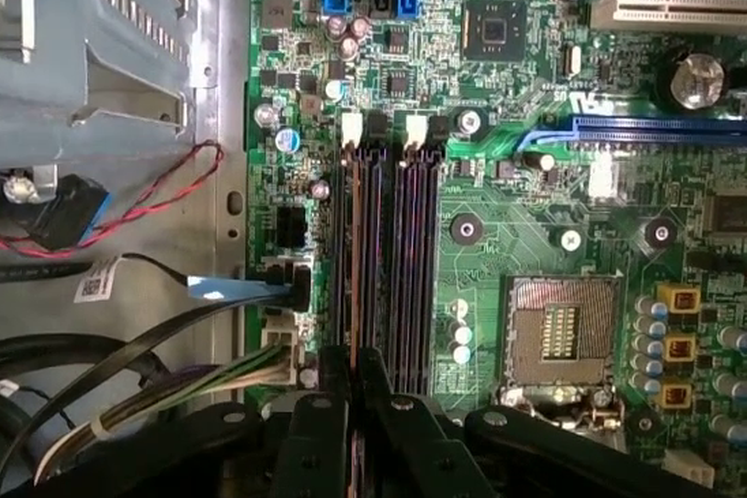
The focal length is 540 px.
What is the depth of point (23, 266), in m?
0.199
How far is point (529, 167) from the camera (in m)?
0.196
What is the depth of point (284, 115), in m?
0.189
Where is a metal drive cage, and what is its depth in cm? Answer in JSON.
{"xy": [40, 17], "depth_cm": 6.7}
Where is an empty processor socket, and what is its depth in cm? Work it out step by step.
Position in the image: (563, 330)
Opposite edges: (507, 330), (614, 330)
Size in the image = 614 − 507 = 107 px
Actual size ≈ 4.1 cm
Distance = focal length × actual size / size in the image = 540 × 4.1 / 107 = 20.7 cm
